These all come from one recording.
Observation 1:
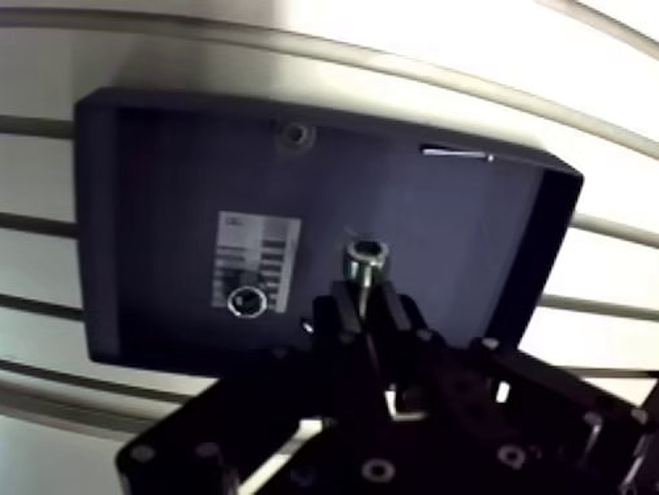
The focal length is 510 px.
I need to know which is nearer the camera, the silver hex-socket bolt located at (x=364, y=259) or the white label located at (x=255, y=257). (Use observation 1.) The nearer one is the silver hex-socket bolt.
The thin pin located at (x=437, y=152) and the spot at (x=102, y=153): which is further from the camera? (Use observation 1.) The thin pin located at (x=437, y=152) is deeper.
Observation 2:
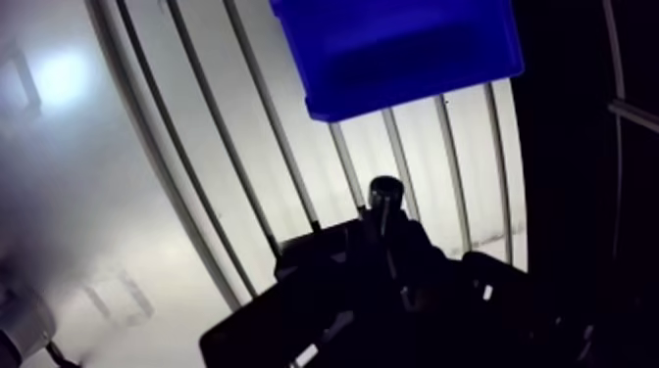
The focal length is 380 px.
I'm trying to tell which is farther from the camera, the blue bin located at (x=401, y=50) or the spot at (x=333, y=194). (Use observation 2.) The spot at (x=333, y=194) is farther.
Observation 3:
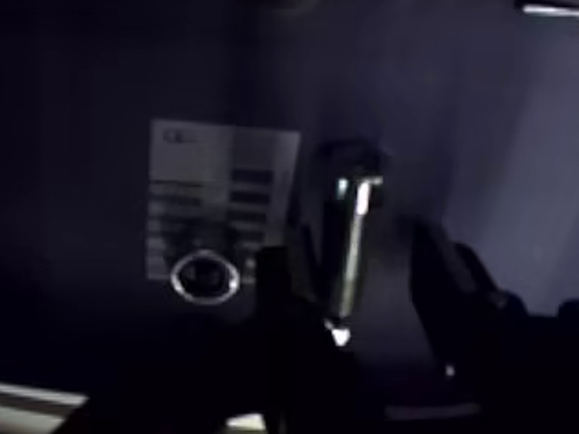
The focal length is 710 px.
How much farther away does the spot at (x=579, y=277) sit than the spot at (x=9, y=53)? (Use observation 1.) It's 90 millimeters deeper.
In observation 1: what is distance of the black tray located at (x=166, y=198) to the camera It's about 210 millimeters away.
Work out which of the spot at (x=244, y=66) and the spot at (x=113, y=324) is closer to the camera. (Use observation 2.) Looks like the spot at (x=244, y=66).
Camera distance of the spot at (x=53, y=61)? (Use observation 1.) I'd estimate 180 millimeters.
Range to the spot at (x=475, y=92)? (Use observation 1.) Approximately 214 millimeters.
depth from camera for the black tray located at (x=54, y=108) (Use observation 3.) Close to 163 millimeters.
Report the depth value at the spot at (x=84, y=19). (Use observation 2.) Depth: 288 millimeters.
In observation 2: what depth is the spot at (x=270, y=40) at Somewhere near 309 millimeters.
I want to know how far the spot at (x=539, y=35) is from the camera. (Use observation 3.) 158 millimeters from the camera.
